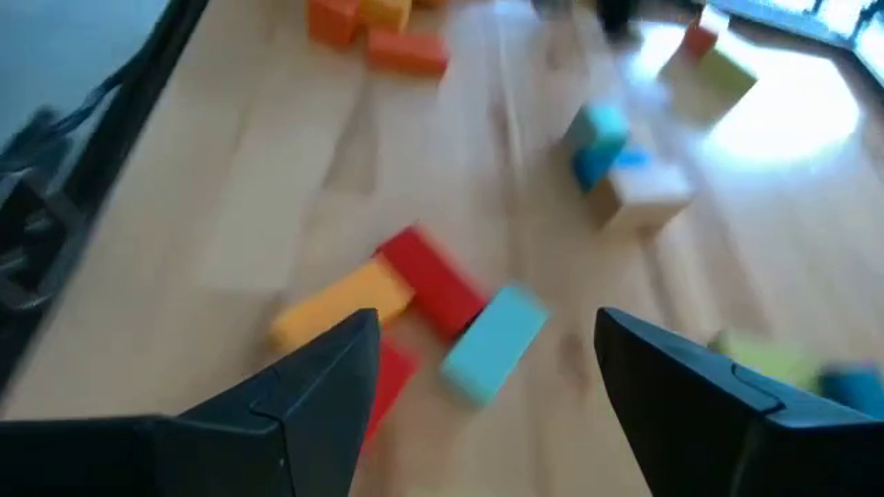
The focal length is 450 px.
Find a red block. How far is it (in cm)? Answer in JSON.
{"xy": [449, 298], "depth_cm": 22.9}
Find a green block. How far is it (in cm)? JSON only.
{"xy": [778, 361], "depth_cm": 26.6}
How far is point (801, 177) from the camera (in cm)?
41.0
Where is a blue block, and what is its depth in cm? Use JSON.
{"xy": [479, 361], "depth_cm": 21.4}
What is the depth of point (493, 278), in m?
0.261
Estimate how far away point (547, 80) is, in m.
0.381
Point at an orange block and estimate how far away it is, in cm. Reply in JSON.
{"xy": [406, 53], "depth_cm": 32.6}
